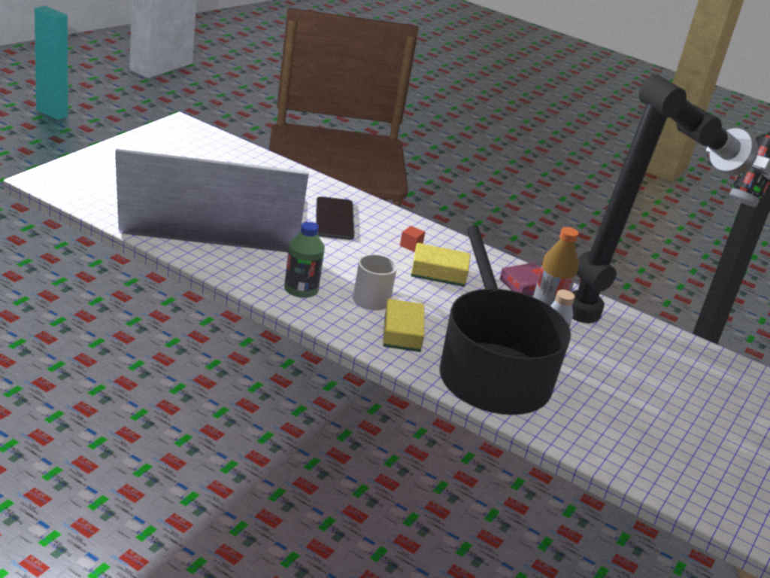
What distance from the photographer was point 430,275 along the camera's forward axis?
80.62 inches

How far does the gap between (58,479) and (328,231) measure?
3.551 ft

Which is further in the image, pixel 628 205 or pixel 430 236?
pixel 430 236

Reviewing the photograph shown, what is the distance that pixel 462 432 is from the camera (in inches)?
122.46

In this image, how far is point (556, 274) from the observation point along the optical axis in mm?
1900

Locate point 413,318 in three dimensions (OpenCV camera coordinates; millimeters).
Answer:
(50, 51, 1869)

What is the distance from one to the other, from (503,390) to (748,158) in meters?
0.68

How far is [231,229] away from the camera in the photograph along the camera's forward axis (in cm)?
201.1

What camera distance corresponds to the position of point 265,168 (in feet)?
6.20

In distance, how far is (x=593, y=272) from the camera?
1956 millimetres

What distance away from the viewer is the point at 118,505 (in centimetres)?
266.2

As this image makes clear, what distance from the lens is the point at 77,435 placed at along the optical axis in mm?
2850

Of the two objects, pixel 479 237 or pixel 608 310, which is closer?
pixel 479 237

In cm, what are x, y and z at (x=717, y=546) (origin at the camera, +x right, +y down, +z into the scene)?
(48.4, 37.5, 157.1)

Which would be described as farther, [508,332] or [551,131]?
[551,131]

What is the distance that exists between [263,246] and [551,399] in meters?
0.62

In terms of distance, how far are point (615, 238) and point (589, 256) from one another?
64 millimetres
